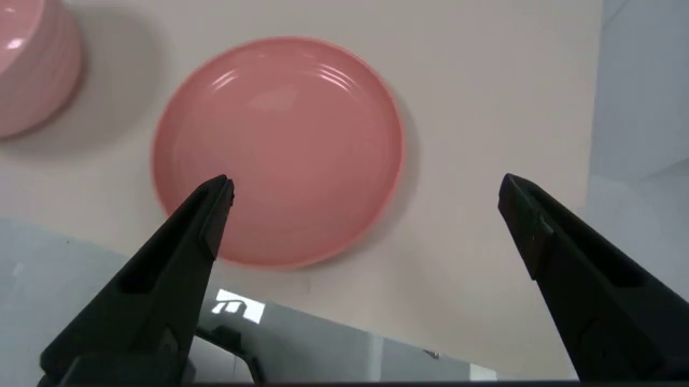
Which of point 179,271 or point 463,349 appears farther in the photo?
point 463,349

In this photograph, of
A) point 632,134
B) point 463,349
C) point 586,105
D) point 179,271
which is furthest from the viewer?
point 632,134

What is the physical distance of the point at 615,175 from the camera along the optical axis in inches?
34.21

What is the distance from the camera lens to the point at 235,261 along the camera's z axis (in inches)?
8.76

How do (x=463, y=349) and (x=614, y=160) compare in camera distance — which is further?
(x=614, y=160)

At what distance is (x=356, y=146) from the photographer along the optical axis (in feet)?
0.834

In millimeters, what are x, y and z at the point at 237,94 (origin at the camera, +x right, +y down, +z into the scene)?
(-81, -79, 271)

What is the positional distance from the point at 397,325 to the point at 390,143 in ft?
0.390

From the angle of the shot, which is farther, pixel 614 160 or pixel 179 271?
pixel 614 160

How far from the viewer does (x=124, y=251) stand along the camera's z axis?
247 millimetres

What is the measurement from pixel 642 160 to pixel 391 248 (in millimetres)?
903

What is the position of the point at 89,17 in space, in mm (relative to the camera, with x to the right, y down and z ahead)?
(-227, -161, 312)

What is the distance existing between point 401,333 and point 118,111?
27.3cm

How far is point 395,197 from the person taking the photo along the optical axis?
0.810ft

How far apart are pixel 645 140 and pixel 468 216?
2.681 feet

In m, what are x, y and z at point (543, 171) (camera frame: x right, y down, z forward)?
(0.142, -0.017, 0.247)

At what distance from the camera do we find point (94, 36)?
1.002ft

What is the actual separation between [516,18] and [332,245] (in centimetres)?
24.3

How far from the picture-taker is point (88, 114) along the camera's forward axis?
0.923 ft

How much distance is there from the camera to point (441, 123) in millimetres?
263

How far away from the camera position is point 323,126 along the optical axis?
26.6cm

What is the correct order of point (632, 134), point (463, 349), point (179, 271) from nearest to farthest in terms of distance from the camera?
point (179, 271) → point (463, 349) → point (632, 134)

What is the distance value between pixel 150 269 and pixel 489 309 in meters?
0.201
